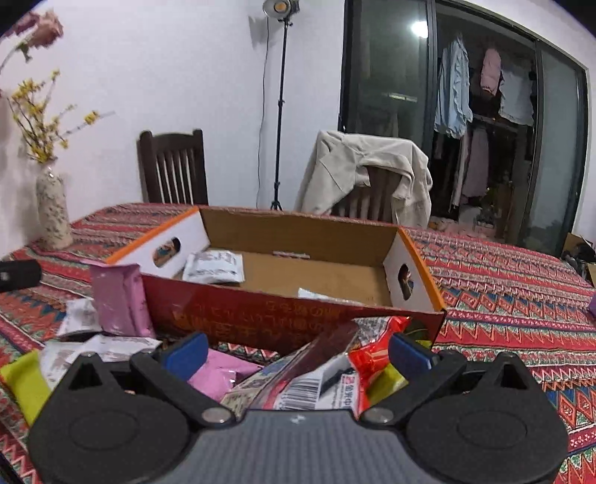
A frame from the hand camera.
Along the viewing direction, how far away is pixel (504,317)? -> 0.31m
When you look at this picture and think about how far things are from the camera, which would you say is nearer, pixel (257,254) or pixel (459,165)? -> pixel (257,254)
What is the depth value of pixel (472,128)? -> 2.42m
